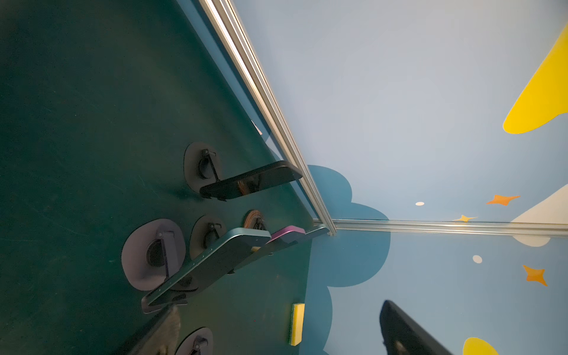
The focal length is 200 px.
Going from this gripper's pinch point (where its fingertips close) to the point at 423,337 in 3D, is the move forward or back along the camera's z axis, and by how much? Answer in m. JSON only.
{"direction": "back", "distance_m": 0.025}

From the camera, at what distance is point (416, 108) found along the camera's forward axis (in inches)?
15.03

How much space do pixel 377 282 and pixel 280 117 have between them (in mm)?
688

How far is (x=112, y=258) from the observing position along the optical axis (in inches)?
8.61

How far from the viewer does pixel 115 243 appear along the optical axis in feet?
0.725

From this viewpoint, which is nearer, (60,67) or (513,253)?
(60,67)

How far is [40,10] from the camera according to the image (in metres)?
0.175

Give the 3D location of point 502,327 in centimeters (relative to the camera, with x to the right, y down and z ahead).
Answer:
(67.2, 36.0, 59.4)

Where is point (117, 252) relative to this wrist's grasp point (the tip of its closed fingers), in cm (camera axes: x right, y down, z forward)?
(-18.1, 0.6, 12.8)

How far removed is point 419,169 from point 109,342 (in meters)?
0.668

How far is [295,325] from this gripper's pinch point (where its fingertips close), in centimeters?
64.8

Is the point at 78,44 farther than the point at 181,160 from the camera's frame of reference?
No

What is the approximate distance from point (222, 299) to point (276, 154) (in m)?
0.363

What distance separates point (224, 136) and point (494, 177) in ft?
2.151

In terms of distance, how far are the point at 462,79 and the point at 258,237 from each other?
1.322 feet

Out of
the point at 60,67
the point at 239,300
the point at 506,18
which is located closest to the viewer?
the point at 60,67

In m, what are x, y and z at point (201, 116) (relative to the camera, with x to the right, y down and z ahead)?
(-0.131, -0.126, 0.331)

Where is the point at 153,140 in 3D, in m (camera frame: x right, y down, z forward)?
(-0.165, -0.070, 0.260)

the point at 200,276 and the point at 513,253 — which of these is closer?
the point at 200,276

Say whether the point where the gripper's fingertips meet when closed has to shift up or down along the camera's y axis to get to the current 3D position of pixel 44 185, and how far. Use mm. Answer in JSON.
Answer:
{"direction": "up", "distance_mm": 62}

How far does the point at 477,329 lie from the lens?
2.004 ft

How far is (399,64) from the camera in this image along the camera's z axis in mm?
322

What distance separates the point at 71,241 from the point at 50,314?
60 mm

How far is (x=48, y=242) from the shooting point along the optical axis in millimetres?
176

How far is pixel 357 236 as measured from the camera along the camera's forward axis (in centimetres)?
85.4

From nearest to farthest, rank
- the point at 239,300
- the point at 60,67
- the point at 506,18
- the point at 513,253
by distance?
the point at 60,67
the point at 506,18
the point at 239,300
the point at 513,253

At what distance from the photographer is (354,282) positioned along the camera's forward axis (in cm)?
78.7
